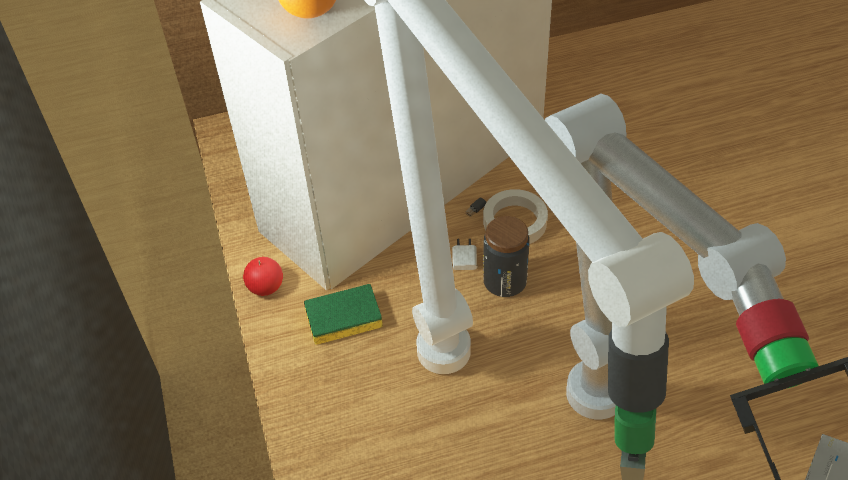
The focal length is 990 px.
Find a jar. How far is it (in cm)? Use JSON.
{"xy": [506, 256], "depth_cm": 149.5}
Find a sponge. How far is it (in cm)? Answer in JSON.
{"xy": [343, 314], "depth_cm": 153.6}
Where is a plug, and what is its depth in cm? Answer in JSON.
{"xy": [464, 256], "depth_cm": 161.8}
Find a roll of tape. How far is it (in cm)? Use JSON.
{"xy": [522, 201], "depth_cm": 169.2}
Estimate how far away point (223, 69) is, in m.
1.399
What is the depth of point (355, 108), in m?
1.388
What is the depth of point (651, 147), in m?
1.782
